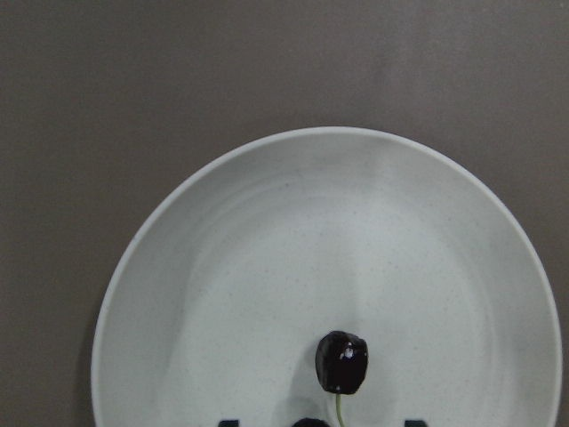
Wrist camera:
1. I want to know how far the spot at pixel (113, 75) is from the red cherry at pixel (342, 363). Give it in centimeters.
16.8 centimeters
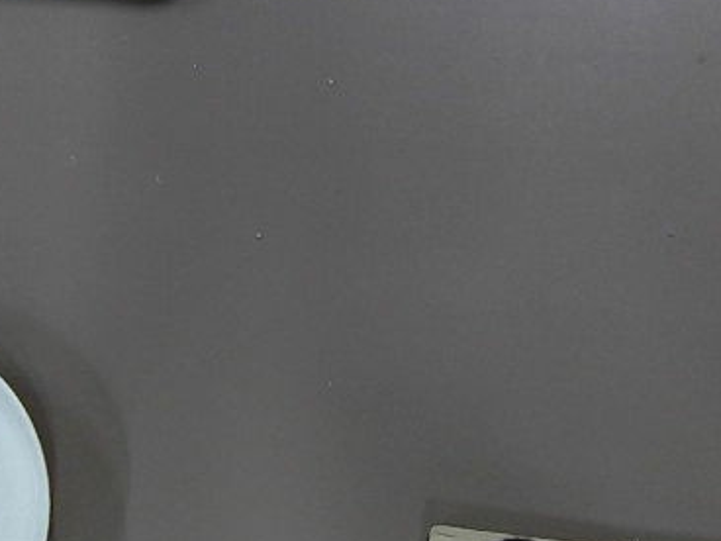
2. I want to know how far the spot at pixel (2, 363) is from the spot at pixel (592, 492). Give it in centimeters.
34.2 centimeters
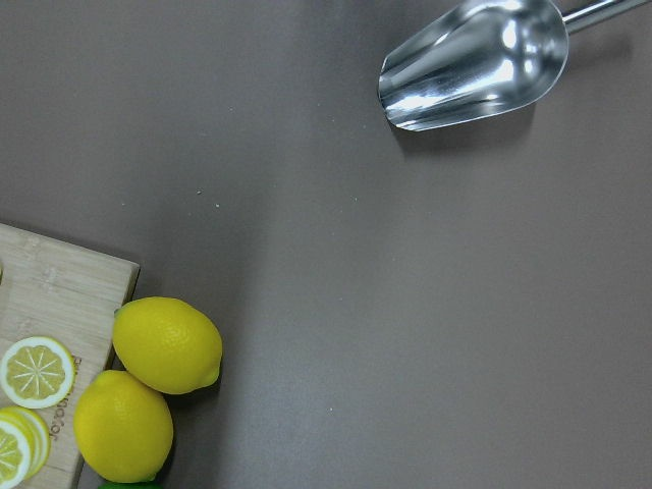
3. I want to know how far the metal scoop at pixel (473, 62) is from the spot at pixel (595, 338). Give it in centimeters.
26.3 centimeters
